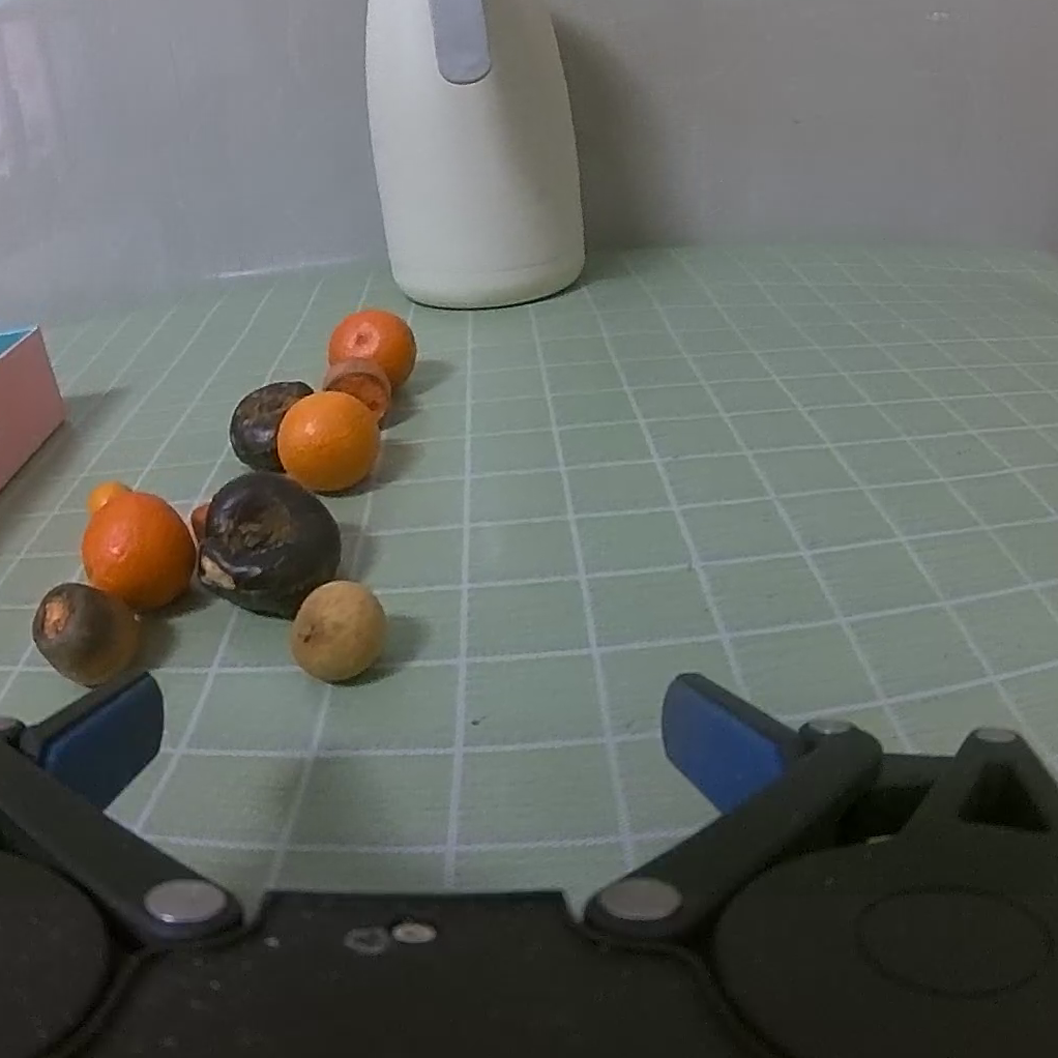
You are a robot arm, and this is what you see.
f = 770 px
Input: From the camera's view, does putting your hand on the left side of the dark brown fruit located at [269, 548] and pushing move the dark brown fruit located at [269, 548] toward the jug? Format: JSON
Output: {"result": "yes"}
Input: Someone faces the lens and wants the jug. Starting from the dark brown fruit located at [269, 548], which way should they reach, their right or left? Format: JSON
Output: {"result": "left"}
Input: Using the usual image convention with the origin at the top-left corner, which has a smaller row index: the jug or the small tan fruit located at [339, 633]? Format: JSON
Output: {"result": "the jug"}
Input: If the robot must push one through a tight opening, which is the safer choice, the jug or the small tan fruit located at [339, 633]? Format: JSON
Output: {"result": "the small tan fruit"}
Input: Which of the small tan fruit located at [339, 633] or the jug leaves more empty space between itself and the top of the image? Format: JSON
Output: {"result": "the small tan fruit"}
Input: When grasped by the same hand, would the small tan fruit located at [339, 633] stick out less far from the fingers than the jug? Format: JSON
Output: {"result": "yes"}
